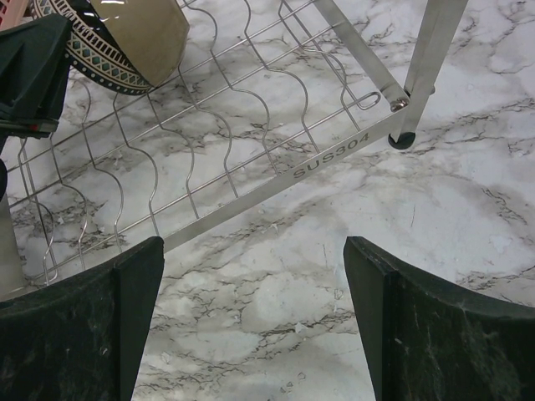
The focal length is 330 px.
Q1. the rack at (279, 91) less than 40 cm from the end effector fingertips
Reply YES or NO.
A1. YES

